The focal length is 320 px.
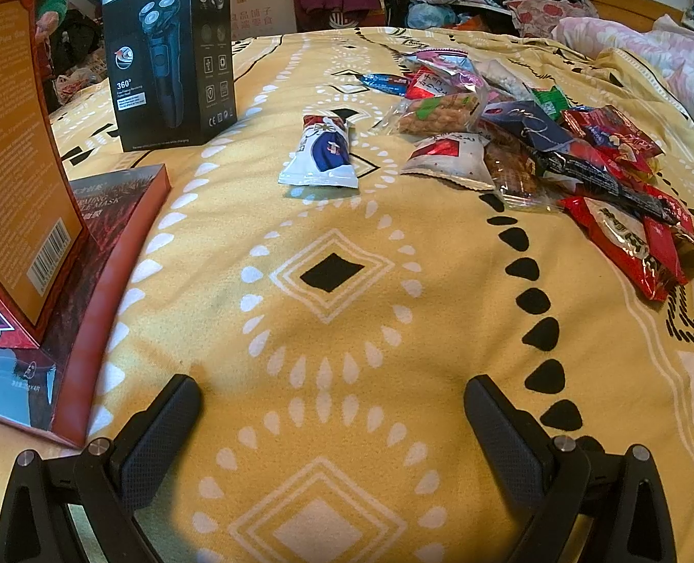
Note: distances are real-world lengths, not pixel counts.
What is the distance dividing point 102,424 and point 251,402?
0.063 metres

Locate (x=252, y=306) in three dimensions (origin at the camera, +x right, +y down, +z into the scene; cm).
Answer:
(-3.6, 1.0, 11.7)

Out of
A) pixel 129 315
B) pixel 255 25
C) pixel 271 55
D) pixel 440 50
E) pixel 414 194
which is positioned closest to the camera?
pixel 129 315

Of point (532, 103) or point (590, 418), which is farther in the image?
point (532, 103)

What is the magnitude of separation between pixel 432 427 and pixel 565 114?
328 millimetres

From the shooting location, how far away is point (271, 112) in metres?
0.259

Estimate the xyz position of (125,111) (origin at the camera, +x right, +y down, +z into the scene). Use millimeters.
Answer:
(-195, -155, 199)

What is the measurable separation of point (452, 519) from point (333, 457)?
4.0cm

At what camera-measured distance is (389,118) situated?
258mm

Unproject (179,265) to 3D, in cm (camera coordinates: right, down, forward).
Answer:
(-7.7, -0.8, 13.2)

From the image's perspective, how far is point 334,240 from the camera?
0.460ft

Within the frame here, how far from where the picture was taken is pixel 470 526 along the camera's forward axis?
6.5 cm

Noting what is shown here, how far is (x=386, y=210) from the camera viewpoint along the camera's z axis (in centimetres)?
15.5

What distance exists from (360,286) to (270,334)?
0.039 metres

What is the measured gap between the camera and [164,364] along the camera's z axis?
0.098 metres

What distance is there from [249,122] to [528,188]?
224 millimetres

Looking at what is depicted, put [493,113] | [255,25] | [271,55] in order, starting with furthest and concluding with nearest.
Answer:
[255,25]
[271,55]
[493,113]

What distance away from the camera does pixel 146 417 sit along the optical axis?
72mm

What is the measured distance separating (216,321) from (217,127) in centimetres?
21.2

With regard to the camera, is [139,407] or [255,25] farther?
[255,25]

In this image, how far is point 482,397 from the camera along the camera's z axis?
8.6cm

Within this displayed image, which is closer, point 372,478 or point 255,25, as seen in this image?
point 372,478

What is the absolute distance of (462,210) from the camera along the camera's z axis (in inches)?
6.23
